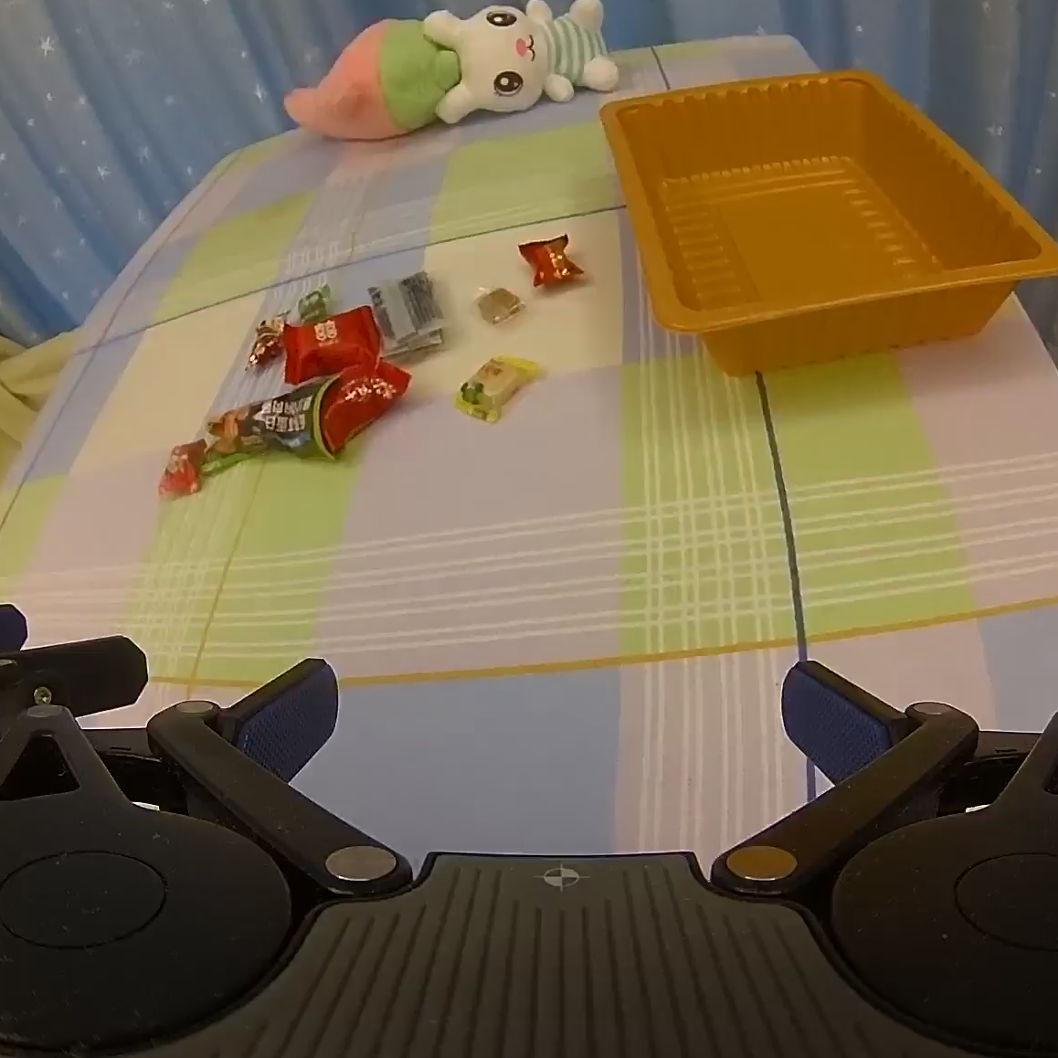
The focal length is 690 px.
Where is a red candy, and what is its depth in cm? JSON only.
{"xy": [371, 387], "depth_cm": 37.6}
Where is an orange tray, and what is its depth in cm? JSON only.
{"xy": [808, 218], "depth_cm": 41.5}
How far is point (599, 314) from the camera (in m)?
0.403
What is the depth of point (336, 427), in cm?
37.1
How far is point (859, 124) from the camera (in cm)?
42.6
